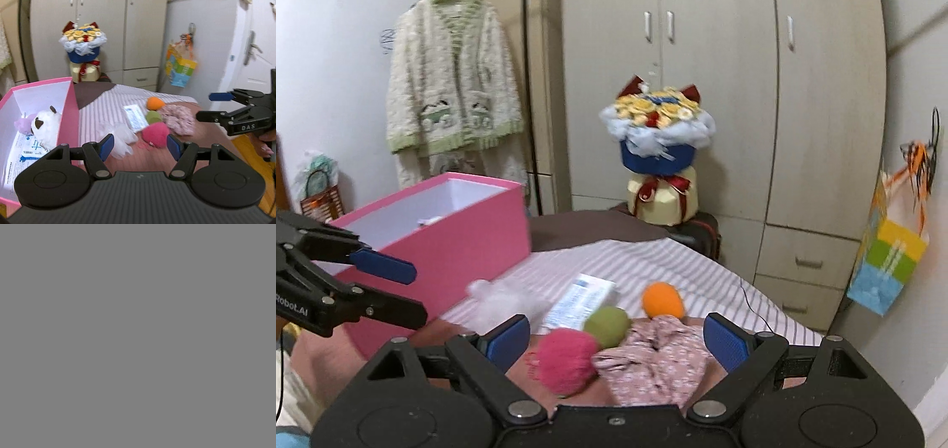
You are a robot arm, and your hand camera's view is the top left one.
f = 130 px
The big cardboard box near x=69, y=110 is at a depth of 0.221m.
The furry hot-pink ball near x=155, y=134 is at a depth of 0.266m.
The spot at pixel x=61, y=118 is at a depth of 0.166m.
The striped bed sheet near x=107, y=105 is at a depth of 0.370m.
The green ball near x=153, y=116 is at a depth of 0.306m.
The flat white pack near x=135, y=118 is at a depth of 0.311m.
